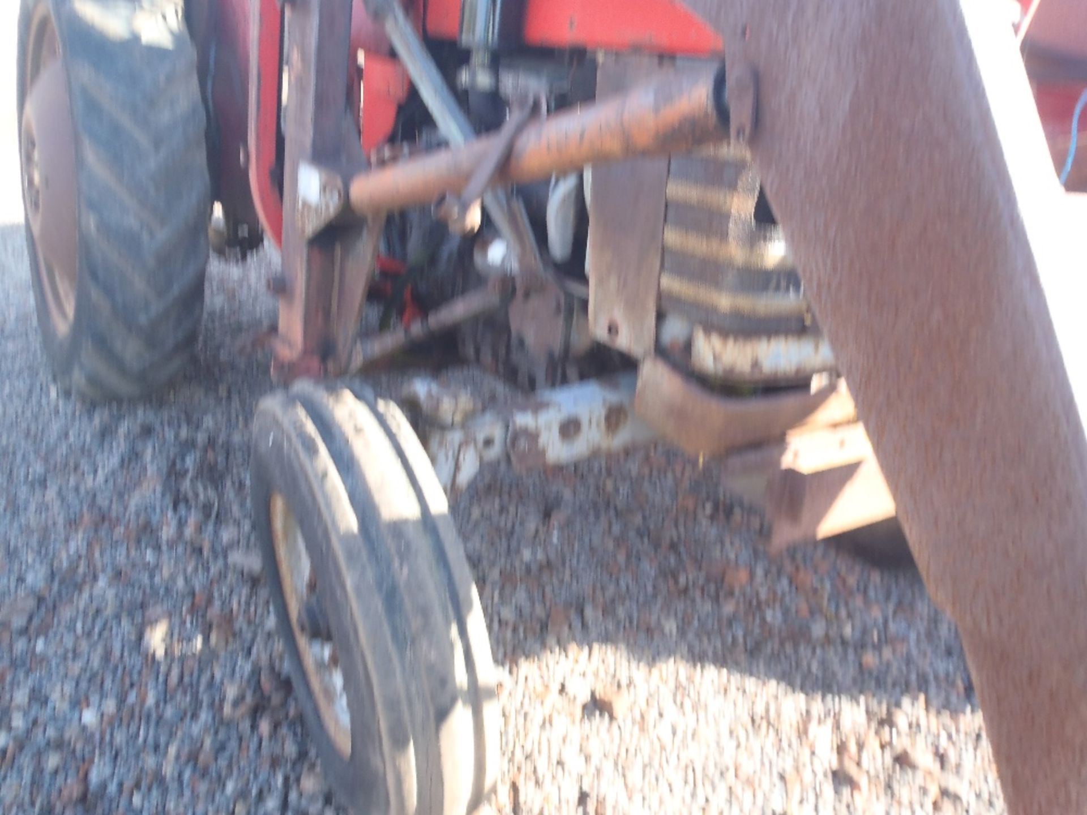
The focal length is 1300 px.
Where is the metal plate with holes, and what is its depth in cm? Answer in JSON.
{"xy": [625, 231], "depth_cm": 205.1}
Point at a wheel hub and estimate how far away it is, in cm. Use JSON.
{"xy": [50, 171], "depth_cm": 290.0}
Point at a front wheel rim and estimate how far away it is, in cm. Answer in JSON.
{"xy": [310, 625], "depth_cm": 215.9}
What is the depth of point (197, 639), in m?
2.475
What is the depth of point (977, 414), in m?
1.348
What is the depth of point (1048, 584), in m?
1.316
